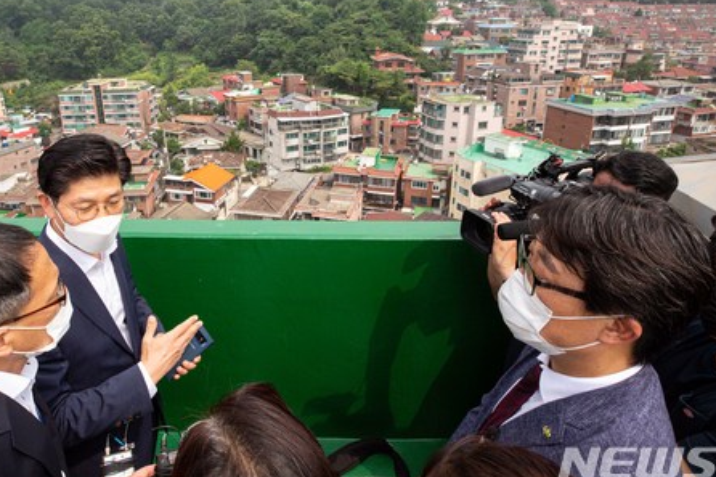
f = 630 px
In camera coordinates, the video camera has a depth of one hundred twenty-four centimetres.
